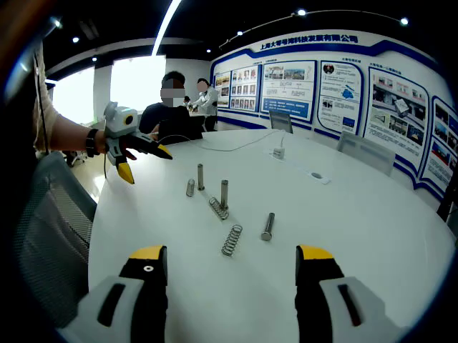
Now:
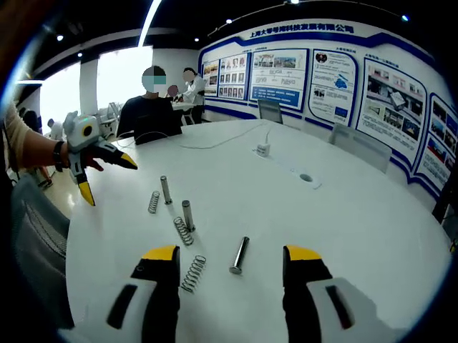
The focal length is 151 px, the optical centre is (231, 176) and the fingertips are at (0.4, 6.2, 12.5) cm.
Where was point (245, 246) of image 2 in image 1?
[271, 219]
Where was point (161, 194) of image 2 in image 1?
[196, 181]
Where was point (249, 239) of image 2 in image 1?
[274, 216]
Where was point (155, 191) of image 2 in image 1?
[190, 179]
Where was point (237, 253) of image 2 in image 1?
[267, 223]
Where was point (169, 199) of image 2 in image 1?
[202, 186]
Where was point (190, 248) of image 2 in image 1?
[225, 221]
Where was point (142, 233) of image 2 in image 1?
[179, 211]
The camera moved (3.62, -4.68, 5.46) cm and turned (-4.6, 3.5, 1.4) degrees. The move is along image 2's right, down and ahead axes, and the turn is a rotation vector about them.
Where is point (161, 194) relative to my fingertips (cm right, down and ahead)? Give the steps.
Match in image 1: (196, 181)
Lens distortion: too large to triangulate
Estimated depth ≈ 29.4 cm
Right of the camera ≈ -15.0 cm
Down from the camera ≈ 3.8 cm
Offset = (right, down, depth) - fingertips = (-15.0, 3.8, 29.4) - (0.4, 6.2, 12.5) = (-15.4, -2.4, 16.9) cm
If I closed now, would that point be between the fingertips? no
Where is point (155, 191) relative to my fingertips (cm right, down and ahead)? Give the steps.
Match in image 1: (190, 179)
Lens distortion: too large to triangulate
Estimated depth ≈ 29.0 cm
Right of the camera ≈ -16.2 cm
Down from the camera ≈ 3.2 cm
Offset = (right, down, depth) - fingertips = (-16.2, 3.2, 29.0) - (0.4, 6.2, 12.5) = (-16.6, -3.0, 16.5) cm
If I closed now, would that point be between the fingertips? no
